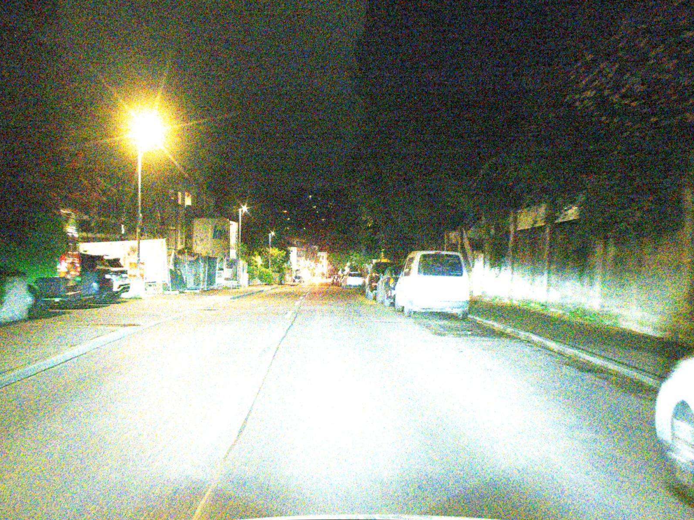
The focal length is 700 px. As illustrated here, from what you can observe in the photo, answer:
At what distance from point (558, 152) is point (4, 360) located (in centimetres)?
1314

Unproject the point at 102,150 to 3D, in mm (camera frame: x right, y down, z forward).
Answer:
(-13645, -5842, 38933)

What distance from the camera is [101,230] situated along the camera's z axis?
38.8 meters

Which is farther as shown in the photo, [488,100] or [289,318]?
[488,100]

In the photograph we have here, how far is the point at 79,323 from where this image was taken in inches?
580

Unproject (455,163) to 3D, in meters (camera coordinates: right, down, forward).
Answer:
(4.33, -3.69, 28.11)

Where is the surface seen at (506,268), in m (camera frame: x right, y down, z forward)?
(5.63, 0.28, 24.73)

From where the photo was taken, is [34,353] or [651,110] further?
[651,110]

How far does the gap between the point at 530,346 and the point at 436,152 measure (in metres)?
17.9

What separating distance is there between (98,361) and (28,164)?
6200 millimetres

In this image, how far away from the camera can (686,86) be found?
13.9 m

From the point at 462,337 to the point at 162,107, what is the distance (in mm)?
38755

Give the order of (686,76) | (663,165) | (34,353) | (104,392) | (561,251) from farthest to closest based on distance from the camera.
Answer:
1. (561,251)
2. (686,76)
3. (663,165)
4. (34,353)
5. (104,392)

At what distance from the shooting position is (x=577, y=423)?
21.5 feet

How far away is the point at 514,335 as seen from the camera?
1451 centimetres

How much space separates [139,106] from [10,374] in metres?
35.5

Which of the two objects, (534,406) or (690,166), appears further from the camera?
(690,166)

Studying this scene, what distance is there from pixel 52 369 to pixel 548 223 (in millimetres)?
12993

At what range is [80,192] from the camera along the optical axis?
1583 cm

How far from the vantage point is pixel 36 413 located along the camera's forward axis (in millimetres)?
6975

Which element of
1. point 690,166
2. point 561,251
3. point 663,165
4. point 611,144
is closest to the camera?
point 690,166

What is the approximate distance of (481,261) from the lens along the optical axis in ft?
97.7

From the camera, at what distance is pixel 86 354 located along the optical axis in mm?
11134
